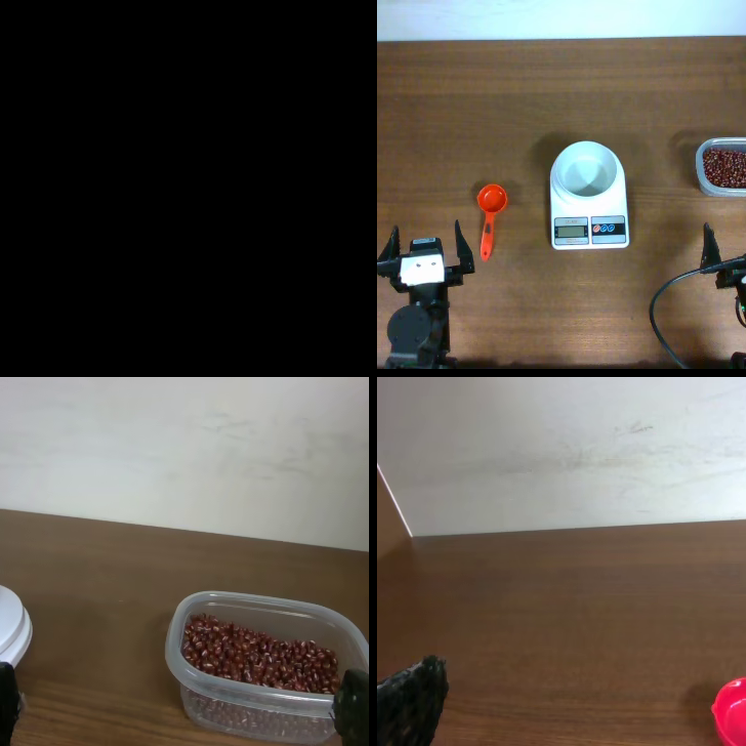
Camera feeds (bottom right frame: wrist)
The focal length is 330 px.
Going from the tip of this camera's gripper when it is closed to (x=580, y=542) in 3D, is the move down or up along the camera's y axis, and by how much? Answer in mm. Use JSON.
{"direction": "up", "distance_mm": 67}

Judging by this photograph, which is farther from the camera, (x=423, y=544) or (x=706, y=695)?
(x=423, y=544)

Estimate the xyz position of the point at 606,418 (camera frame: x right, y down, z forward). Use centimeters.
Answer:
(7.4, -23.6, 54.4)

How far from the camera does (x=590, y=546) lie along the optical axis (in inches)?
22.24

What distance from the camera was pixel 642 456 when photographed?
556 millimetres

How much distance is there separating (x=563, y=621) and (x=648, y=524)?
0.960ft

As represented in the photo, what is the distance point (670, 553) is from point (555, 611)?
0.660ft

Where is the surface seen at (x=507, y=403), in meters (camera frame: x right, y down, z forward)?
(-0.089, -0.269, 0.581)

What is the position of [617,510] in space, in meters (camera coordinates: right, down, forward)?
(0.106, -0.095, 0.618)

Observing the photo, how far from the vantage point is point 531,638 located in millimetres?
387

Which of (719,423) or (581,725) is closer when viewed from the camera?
(581,725)

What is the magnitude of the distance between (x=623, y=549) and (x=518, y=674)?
0.274 meters

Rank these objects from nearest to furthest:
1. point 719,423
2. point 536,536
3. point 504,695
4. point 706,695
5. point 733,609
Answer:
point 706,695 → point 504,695 → point 733,609 → point 719,423 → point 536,536

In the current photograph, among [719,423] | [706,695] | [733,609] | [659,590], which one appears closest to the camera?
[706,695]

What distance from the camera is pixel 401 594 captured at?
543mm

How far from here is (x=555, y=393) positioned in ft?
1.802

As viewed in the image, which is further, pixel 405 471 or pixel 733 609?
pixel 405 471

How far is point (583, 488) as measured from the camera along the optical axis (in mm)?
617

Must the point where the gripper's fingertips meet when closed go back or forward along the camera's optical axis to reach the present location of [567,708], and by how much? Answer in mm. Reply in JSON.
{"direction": "forward", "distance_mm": 200}

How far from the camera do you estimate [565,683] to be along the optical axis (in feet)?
1.050

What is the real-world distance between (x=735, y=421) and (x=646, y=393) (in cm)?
14.5

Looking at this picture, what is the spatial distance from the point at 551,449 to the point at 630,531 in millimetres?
202

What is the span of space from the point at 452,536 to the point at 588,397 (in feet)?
1.291

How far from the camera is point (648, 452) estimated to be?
0.549 meters

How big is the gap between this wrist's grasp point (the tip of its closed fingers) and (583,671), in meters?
0.244

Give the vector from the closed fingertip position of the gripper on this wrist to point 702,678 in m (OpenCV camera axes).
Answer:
(0.115, 0.073, 0.192)

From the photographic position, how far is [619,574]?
0.470m
